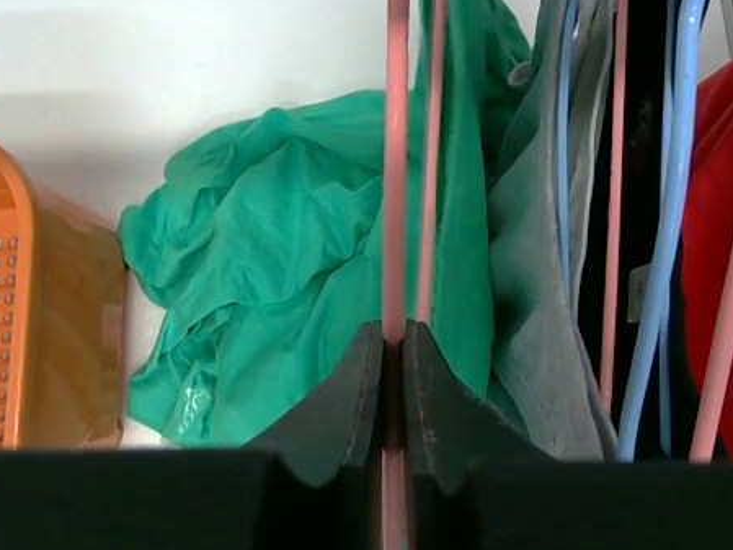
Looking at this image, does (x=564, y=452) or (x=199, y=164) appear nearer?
(x=564, y=452)

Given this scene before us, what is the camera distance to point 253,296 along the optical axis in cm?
48.3

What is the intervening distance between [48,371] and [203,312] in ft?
0.36

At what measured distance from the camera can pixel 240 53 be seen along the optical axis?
0.57 metres

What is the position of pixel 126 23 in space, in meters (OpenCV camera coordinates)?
(-0.220, -0.231, 0.588)

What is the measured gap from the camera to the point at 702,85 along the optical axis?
0.44 meters

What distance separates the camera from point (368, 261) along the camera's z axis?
0.47 metres

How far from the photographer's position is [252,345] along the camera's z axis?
48.0cm

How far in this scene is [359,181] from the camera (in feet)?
1.61

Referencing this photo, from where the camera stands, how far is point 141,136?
57.0 cm

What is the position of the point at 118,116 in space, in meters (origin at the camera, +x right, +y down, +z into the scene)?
(-0.221, -0.141, 0.575)

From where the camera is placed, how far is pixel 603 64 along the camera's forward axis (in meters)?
0.23

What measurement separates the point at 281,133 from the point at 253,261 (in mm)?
112

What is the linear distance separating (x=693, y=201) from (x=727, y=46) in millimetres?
183

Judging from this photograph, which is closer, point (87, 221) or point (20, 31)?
point (87, 221)

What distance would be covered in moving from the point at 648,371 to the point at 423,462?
15.3 cm
